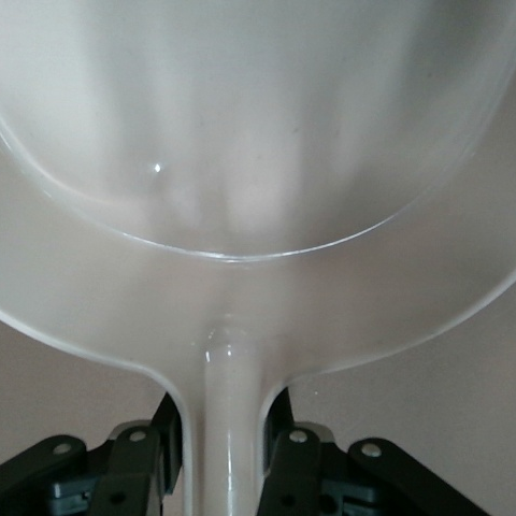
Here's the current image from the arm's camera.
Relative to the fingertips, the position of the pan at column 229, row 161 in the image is higher.
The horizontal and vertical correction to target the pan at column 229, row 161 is 0.1 centimetres to the right and 10.2 centimetres up.
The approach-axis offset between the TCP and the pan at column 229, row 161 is 1.2 centimetres.
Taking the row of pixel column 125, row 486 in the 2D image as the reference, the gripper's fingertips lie above it.
